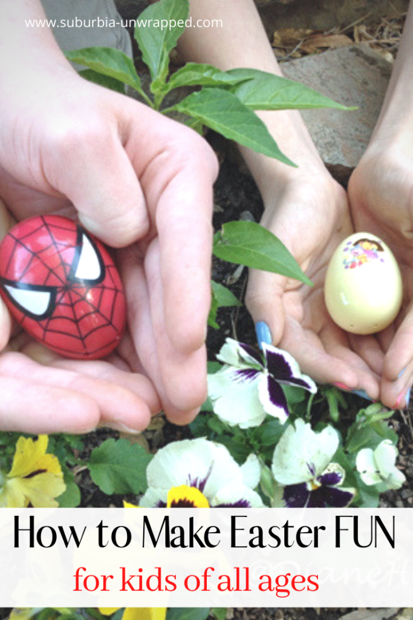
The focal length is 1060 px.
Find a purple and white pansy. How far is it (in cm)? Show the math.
Location: (200, 477)
Endpoints: (147, 474), (258, 480)
Size in pixels = sqrt((258 - 147)^2 + (480 - 474)^2) = 111 px
Physical size ≈ 5.8 cm
Depth = focal length * physical size / size in pixels = 1060 * 5.8 / 111 = 55.4 cm
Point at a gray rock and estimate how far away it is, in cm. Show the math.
Location: (349, 91)
Endpoints: (341, 181), (344, 48)
Size in pixels = sqrt((344 - 341)^2 + (181 - 48)^2) = 133 px
Physical size ≈ 10.5 cm
Depth = focal length * physical size / size in pixels = 1060 * 10.5 / 133 = 83.7 cm
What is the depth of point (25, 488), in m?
0.558
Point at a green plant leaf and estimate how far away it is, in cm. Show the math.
Location: (277, 92)
Endpoints: (228, 71), (354, 108)
Size in pixels = sqrt((354 - 228)^2 + (108 - 71)^2) = 131 px
Physical size ≈ 7.4 cm
Depth = focal length * physical size / size in pixels = 1060 * 7.4 / 131 = 59.9 cm
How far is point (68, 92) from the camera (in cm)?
56.7
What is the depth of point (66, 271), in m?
0.566
